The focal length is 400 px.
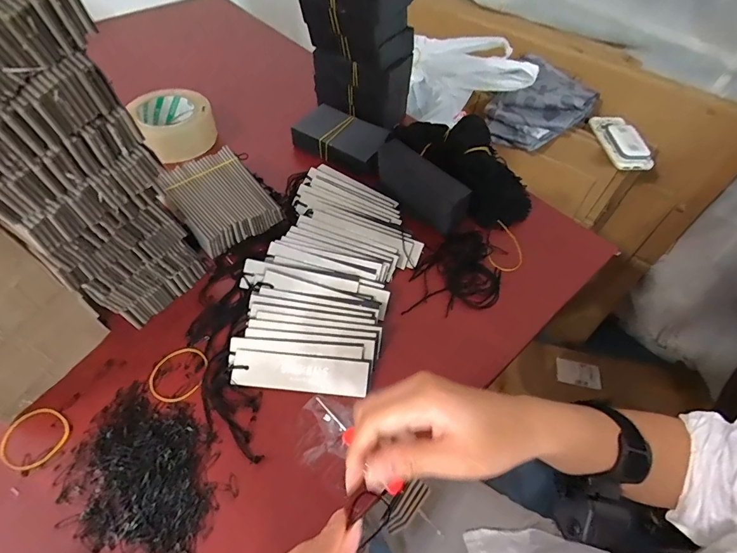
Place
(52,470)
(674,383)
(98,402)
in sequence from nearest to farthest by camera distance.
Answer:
(52,470) → (98,402) → (674,383)

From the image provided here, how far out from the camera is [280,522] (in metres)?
0.318

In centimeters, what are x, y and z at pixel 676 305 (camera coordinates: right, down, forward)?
(79.6, 7.5, 104.2)

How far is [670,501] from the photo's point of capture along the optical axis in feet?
1.134

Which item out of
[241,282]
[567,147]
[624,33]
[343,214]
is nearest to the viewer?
[241,282]

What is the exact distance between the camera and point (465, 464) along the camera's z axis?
9.53 inches

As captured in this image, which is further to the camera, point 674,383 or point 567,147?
point 674,383

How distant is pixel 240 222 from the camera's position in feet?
1.505

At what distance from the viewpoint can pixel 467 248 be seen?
1.561 ft

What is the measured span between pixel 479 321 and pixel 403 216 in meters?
0.156

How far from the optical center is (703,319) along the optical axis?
3.381 ft

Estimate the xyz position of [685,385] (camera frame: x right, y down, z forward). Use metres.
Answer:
(0.889, 0.305, 1.131)

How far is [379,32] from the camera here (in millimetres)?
495

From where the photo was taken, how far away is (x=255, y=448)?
1.135 ft

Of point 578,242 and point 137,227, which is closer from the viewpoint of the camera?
point 137,227

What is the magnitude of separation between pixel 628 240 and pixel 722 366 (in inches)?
18.84

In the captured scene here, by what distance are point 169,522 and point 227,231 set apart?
279 millimetres

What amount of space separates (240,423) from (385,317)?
171 millimetres

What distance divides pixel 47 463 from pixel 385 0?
1.864 ft

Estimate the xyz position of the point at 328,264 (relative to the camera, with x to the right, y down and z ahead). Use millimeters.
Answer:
(-44, -13, 445)

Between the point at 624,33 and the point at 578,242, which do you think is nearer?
the point at 578,242

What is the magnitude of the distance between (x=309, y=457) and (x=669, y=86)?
0.894m

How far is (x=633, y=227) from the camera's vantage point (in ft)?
3.020
